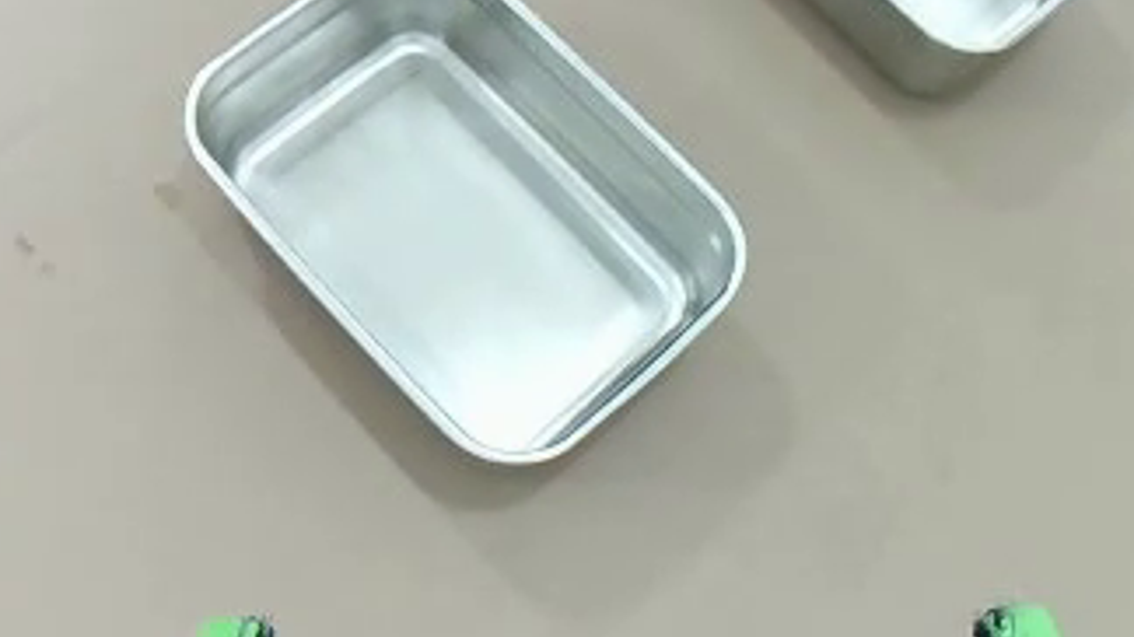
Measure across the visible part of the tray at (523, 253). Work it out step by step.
Real size ≈ 18.9 cm
Edges: (282, 14), (648, 380)
Size in the image = √((648 − 282)² + (380 − 14)²) = 518 px
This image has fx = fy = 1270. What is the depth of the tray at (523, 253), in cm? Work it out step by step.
Depth = focal length × real size ÷ size in the image = 1270 × 18.9 ÷ 518 = 46.3 cm
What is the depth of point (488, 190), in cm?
48.6
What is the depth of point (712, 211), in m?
0.440
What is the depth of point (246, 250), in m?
0.464
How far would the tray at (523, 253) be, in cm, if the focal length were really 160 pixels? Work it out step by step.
Depth = focal length × real size ÷ size in the image = 160 × 18.9 ÷ 518 = 5.8 cm
